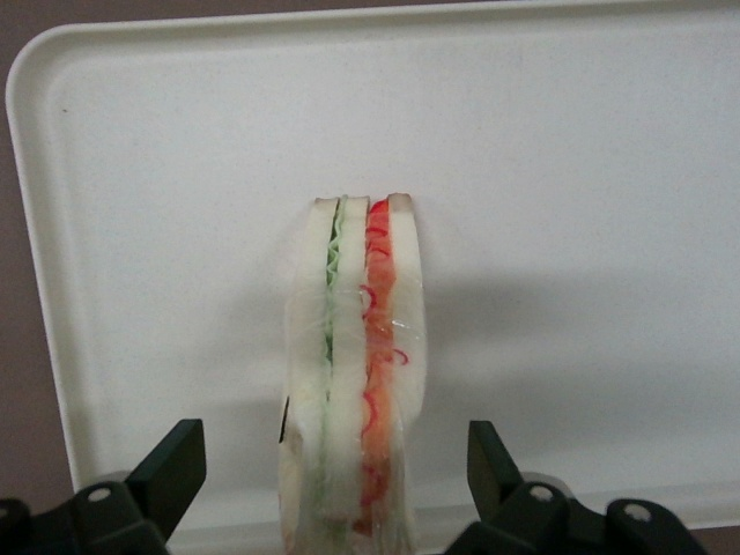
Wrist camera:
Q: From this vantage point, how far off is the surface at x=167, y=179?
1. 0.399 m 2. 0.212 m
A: 2.
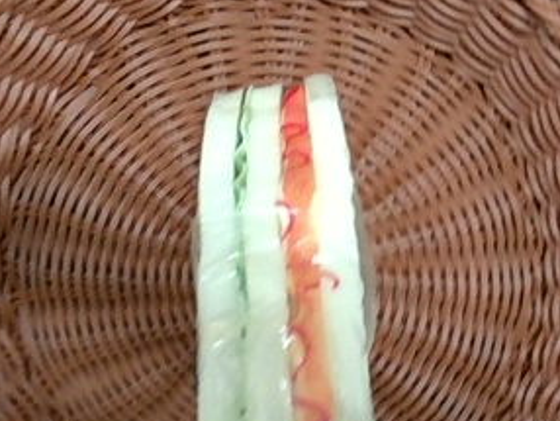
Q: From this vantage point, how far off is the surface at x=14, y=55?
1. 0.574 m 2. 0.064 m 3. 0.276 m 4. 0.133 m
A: 3.
